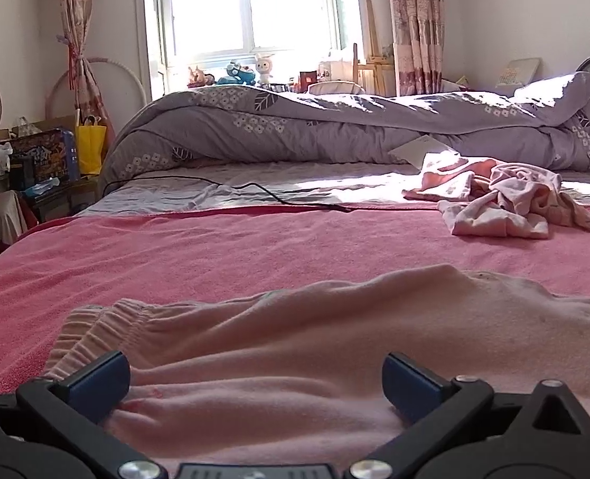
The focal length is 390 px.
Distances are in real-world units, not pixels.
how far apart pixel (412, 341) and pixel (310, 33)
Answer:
Best guess: 329.5 centimeters.
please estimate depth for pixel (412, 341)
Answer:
Approximately 17.5 centimeters.
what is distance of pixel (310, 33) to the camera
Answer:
That's 296.1 centimeters.
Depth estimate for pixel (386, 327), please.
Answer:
The camera is 18.2 centimeters from pixel (386, 327).
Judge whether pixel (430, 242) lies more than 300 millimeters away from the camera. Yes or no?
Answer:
Yes
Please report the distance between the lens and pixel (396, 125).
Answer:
Roughly 106.6 centimeters.
